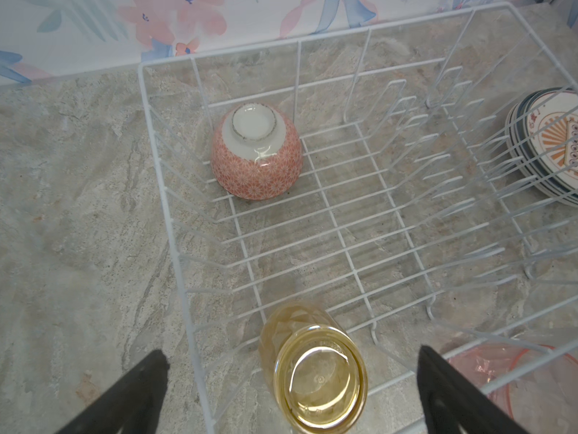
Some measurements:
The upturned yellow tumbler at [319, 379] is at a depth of 0.16 metres.
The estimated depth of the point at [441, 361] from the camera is 0.08 metres.
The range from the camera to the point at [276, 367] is 0.16 metres.
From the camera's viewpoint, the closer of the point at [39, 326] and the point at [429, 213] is the point at [39, 326].
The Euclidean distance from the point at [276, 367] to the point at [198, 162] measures 0.26 metres.
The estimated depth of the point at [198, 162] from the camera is 0.33 metres.
